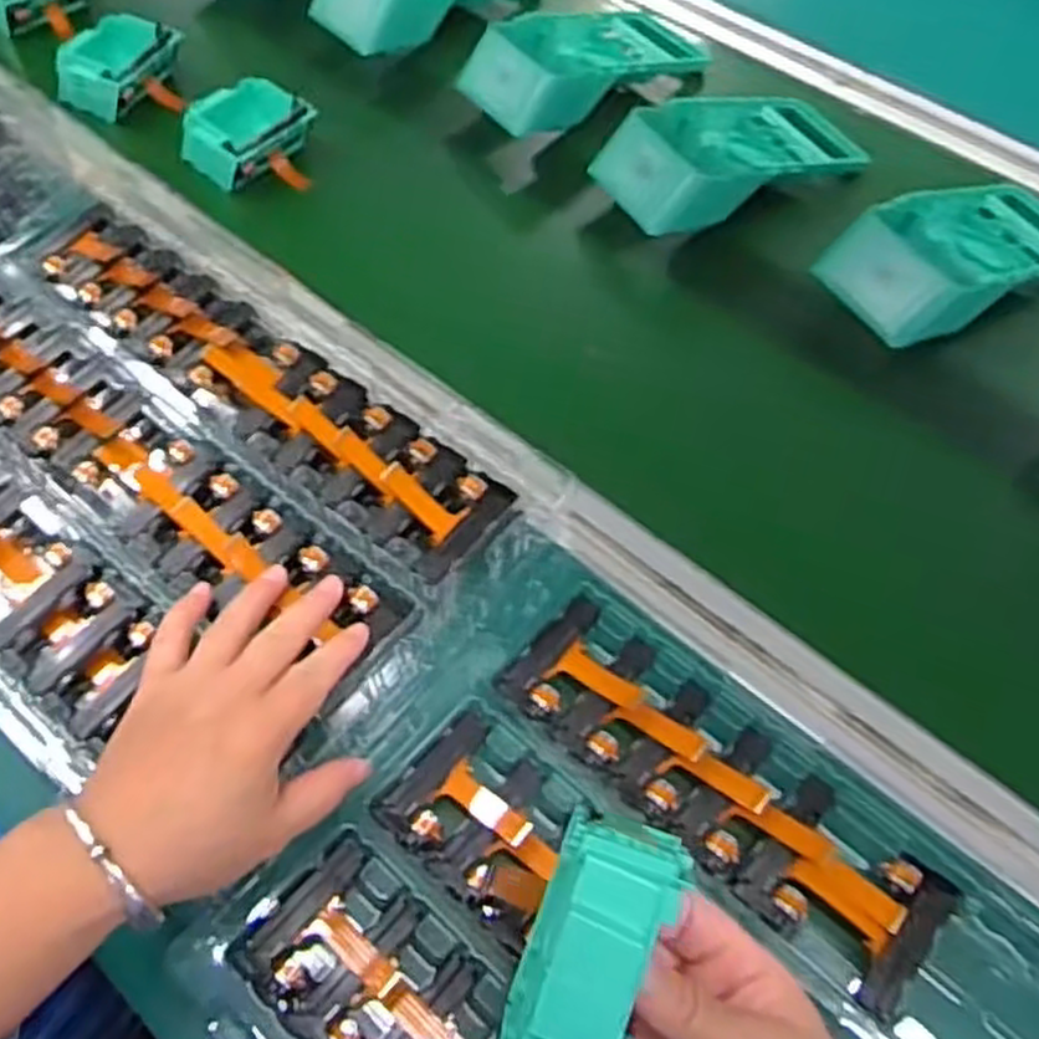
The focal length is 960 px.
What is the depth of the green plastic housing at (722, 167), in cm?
66.1
